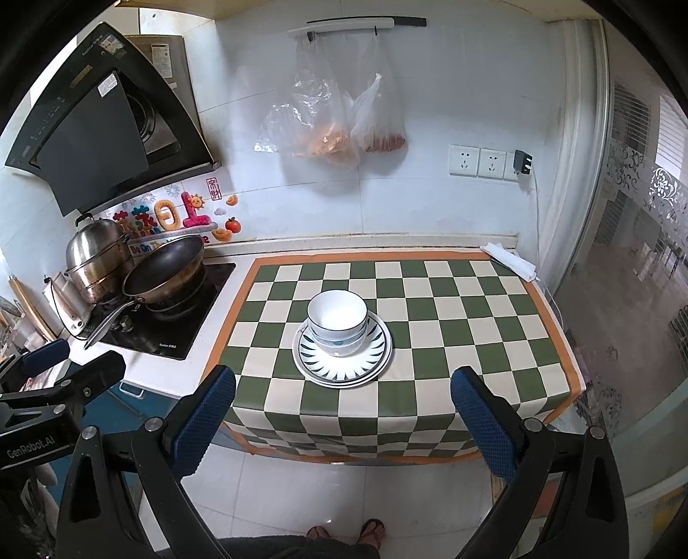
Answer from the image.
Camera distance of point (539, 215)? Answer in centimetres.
65.9

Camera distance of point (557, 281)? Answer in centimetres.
65.4

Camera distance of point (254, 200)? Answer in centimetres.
78.9

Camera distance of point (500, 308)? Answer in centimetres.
61.1

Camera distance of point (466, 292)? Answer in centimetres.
66.7

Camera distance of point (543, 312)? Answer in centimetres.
57.3

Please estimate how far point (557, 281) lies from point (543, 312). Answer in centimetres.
19.2

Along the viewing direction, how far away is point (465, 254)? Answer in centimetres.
79.1

